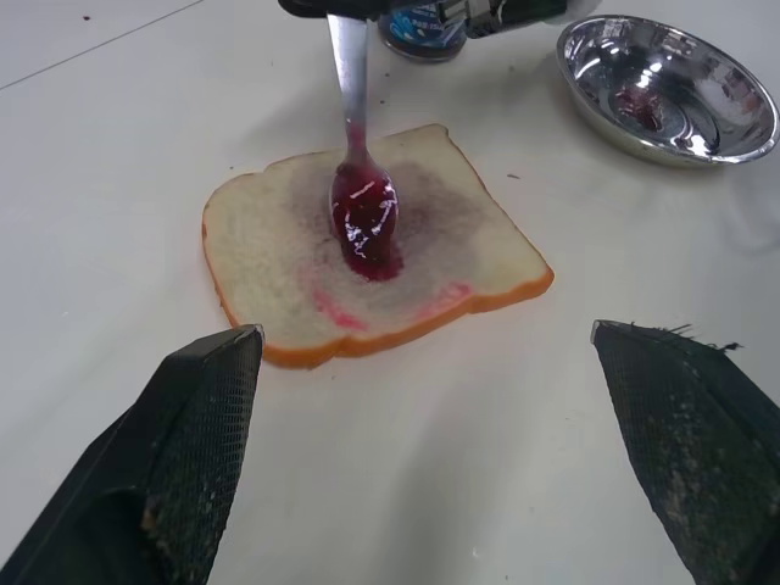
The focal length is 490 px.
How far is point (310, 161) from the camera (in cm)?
22.0
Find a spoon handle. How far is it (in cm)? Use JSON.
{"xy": [347, 31], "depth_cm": 17.0}
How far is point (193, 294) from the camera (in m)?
0.19
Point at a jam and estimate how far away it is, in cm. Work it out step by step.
Position in the image: (363, 204)
Endpoints: (360, 163), (369, 279)
Size in the image = sqrt((369 - 360)^2 + (279 - 163)^2) = 116 px
True size ≈ 4.6 cm
Depth = focal length * true size / size in the image = 490 * 4.6 / 116 = 19.4 cm
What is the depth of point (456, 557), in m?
0.15
